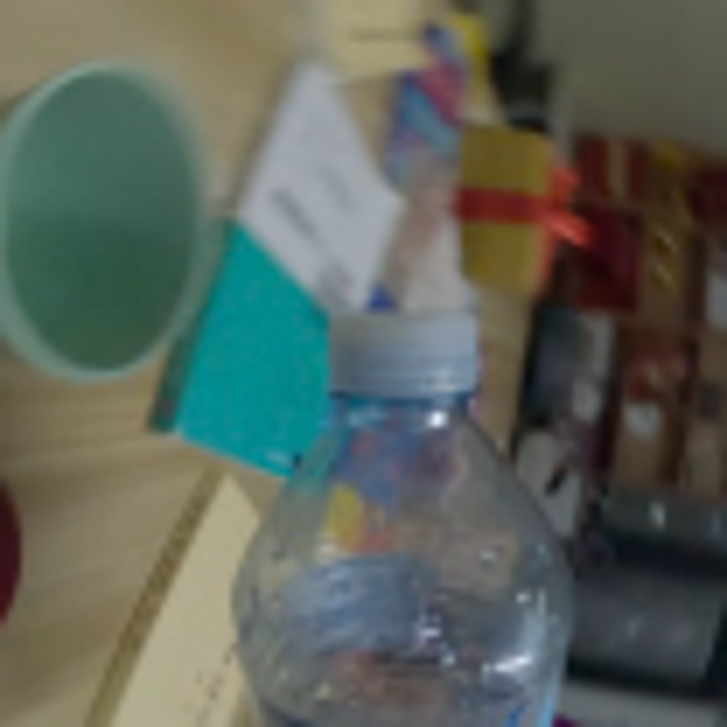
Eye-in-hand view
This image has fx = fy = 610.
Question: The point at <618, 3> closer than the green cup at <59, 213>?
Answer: no

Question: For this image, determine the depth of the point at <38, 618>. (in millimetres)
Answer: approx. 251 mm

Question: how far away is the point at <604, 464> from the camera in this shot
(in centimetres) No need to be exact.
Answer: approx. 304 cm

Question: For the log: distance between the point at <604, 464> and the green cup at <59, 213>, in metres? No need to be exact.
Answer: approx. 3.21 m

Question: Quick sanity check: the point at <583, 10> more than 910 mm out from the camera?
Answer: yes

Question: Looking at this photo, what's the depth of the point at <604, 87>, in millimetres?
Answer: approx. 2538 mm

